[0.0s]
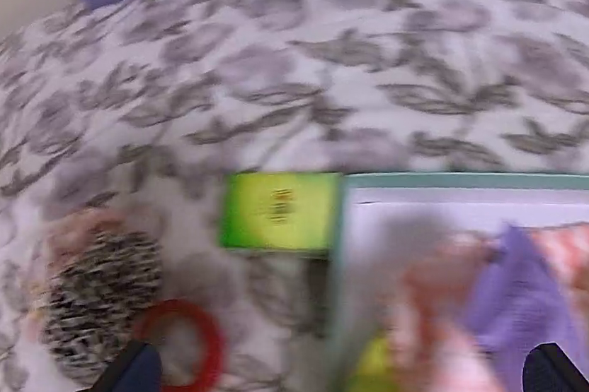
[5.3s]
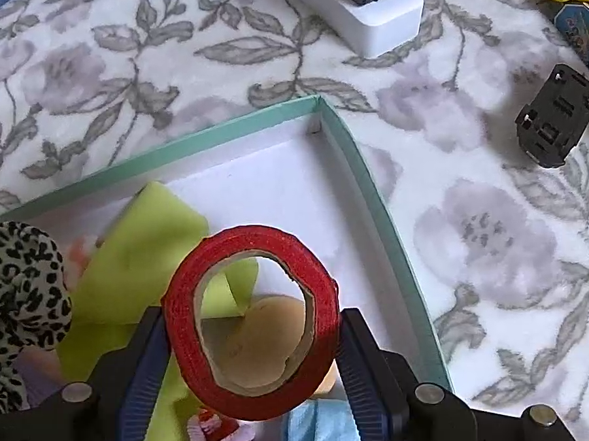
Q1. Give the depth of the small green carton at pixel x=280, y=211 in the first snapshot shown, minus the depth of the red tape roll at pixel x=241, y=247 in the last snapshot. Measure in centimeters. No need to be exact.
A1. 12 cm.

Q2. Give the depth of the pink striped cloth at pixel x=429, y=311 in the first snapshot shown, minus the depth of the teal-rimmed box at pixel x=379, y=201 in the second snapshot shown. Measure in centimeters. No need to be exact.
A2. 3 cm.

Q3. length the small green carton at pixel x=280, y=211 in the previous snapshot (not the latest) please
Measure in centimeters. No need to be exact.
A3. 7 cm.

